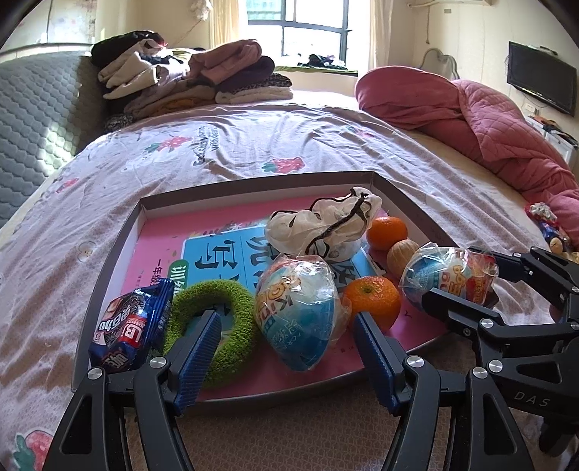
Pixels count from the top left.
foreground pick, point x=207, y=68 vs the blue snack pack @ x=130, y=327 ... The blue snack pack @ x=130, y=327
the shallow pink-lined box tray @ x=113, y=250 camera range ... 17.4 centimeters
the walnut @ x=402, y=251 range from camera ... 17.2 centimeters
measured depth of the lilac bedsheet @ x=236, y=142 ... 45.4 centimeters
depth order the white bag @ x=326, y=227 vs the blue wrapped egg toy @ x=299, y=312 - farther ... The white bag
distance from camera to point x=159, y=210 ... 25.4 centimeters
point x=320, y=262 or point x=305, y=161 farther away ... Point x=305, y=161
